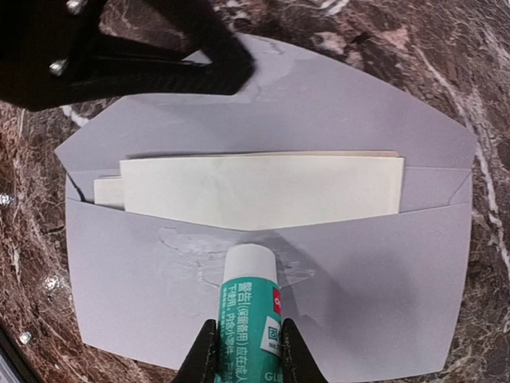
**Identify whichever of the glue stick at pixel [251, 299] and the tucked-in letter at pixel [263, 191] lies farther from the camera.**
tucked-in letter

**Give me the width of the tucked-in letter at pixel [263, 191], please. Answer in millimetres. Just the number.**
32

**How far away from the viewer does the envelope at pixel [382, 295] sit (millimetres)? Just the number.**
112

